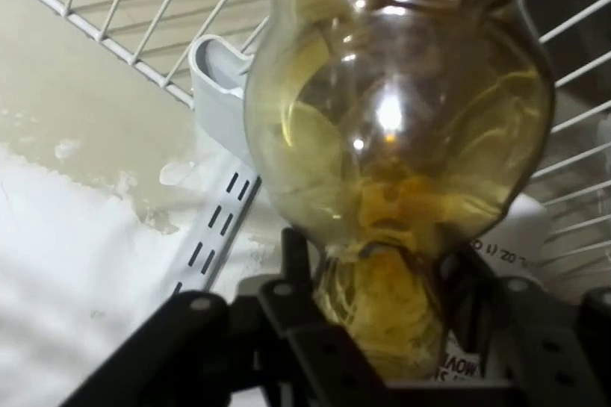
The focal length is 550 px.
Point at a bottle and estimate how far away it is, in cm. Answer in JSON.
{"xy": [399, 94], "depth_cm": 13.1}
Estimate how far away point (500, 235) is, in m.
0.283
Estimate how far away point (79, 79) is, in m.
0.384
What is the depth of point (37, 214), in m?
0.342
